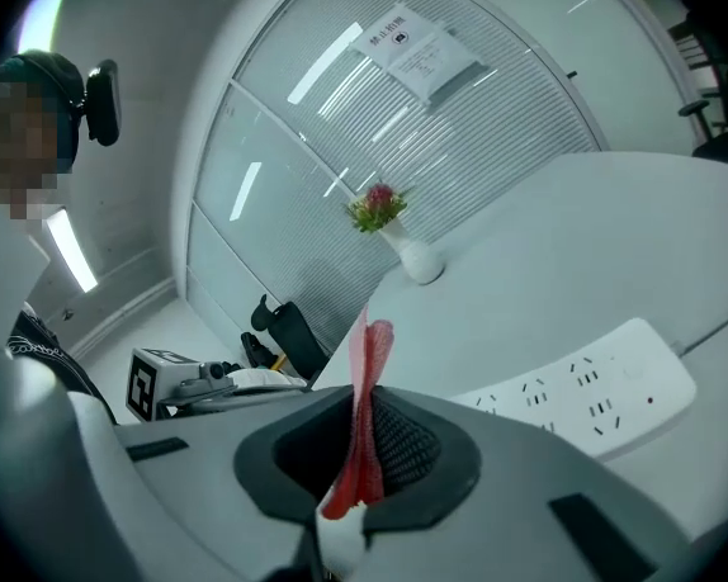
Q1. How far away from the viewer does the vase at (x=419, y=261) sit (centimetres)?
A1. 50.4 cm

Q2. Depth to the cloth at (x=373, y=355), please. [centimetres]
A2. 10.4 cm

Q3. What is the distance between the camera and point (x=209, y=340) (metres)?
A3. 2.834 m

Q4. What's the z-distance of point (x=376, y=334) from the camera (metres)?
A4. 0.112 m

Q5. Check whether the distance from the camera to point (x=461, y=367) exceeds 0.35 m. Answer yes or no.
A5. No

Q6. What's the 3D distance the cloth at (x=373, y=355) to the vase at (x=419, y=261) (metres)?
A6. 0.441 m

